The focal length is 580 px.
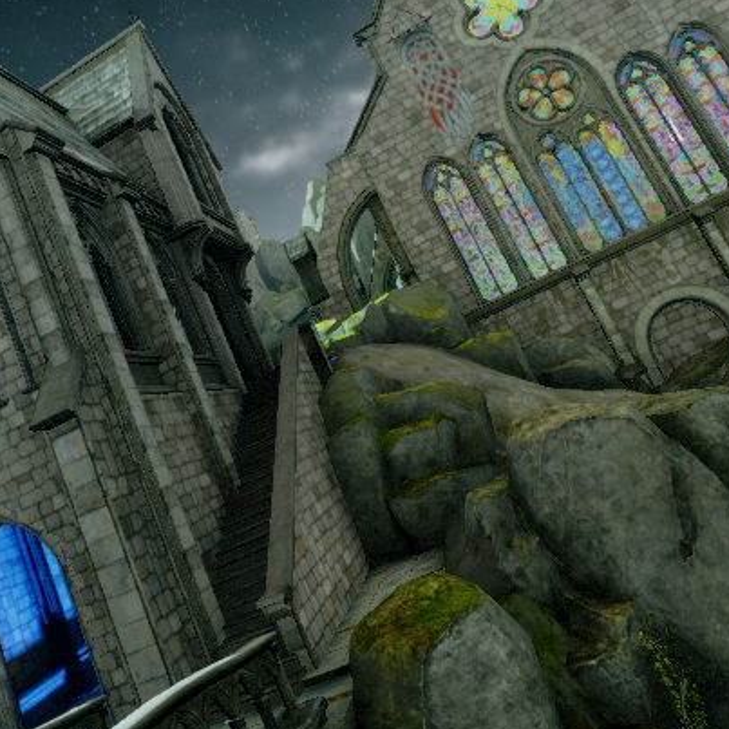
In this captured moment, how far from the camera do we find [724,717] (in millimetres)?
9431

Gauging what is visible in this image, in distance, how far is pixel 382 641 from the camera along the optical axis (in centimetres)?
853

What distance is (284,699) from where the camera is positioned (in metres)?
8.27

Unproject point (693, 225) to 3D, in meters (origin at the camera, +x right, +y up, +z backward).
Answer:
(12.88, 5.56, -23.78)

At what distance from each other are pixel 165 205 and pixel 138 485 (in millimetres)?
10768

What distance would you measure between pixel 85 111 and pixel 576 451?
20112 millimetres

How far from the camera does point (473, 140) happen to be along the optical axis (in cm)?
2552

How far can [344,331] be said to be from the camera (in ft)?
73.6

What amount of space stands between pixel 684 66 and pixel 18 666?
3640 centimetres

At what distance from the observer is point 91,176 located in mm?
14715

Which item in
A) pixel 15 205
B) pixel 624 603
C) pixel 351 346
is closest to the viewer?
pixel 624 603

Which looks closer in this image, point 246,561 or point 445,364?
point 246,561

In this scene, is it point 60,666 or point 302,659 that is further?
point 60,666

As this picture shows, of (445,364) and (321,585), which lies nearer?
(321,585)

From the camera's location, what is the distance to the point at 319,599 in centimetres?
1142

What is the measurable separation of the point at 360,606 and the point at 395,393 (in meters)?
6.33

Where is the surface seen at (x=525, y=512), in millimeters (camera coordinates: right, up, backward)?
(2870, -2667, -10959)

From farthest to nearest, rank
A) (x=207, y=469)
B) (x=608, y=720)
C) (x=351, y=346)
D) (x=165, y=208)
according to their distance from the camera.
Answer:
1. (x=351, y=346)
2. (x=165, y=208)
3. (x=207, y=469)
4. (x=608, y=720)

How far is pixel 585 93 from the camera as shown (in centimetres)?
2483

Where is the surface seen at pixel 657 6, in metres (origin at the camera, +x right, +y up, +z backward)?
(12.01, 14.84, -24.28)

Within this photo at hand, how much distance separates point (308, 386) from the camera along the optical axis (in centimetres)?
1710

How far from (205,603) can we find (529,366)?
14509mm

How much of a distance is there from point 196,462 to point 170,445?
98 cm
